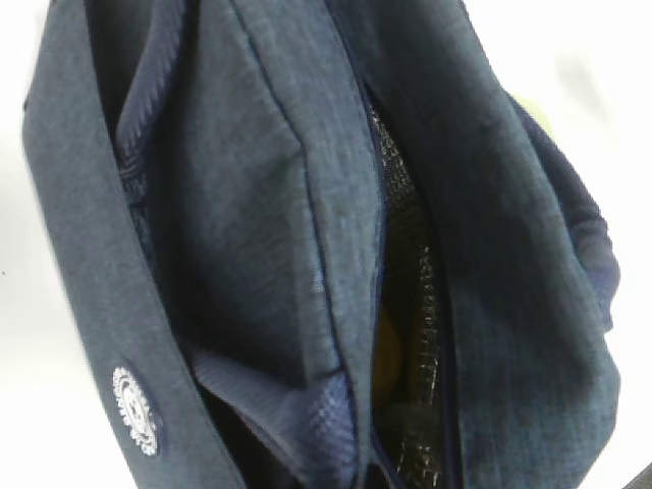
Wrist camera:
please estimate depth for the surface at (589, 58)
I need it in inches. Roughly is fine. 16 inches
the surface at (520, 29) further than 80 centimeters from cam no
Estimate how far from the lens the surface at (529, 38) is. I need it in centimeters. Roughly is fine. 39 centimeters
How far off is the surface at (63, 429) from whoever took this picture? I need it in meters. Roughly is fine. 0.27 meters
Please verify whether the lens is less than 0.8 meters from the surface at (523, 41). yes
